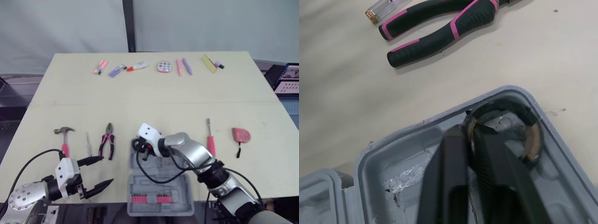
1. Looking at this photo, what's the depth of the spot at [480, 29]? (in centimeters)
17.0 centimeters
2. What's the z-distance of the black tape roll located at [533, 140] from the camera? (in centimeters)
10.2 centimeters
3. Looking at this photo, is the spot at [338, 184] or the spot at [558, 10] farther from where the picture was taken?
the spot at [558, 10]
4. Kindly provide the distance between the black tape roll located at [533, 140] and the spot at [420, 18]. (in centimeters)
14.5 centimeters
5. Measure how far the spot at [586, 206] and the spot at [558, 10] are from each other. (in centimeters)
15.6 centimeters
